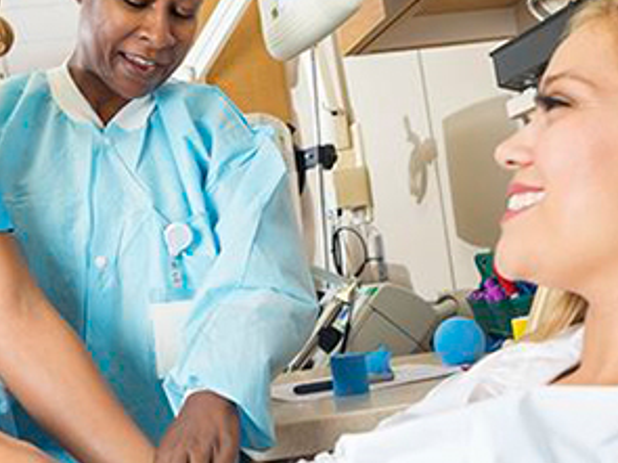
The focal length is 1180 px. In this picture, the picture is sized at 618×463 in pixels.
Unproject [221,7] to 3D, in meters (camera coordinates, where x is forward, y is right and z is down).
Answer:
(2.72, -0.20, -0.52)

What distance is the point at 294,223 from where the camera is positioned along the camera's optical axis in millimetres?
1619

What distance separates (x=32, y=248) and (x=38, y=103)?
8.6 inches

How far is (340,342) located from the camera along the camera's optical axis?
2.32 meters

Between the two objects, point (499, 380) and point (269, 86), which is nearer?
point (499, 380)

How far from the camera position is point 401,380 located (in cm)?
178

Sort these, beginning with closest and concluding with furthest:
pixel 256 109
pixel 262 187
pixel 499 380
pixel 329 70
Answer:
pixel 499 380 < pixel 262 187 < pixel 329 70 < pixel 256 109

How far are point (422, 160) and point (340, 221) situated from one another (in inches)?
11.2

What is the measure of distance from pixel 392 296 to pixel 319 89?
572mm

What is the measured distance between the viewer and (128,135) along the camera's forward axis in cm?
162

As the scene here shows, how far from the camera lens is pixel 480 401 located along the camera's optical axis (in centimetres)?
99

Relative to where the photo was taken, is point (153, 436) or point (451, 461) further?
point (153, 436)

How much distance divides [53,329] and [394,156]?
172cm

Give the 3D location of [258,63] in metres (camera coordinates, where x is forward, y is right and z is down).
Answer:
(3.91, -0.17, -0.55)

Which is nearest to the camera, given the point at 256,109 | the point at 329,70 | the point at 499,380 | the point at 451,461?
the point at 451,461

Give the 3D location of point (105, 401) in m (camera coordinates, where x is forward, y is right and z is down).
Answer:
(1.34, -0.23, 0.20)

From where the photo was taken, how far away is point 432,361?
7.06 feet

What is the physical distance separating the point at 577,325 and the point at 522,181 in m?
0.22

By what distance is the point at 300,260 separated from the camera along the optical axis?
1.56 metres

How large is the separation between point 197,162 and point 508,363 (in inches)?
25.3

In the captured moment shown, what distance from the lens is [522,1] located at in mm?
2307

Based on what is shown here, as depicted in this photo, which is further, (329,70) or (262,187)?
(329,70)

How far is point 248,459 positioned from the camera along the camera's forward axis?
1.57 metres
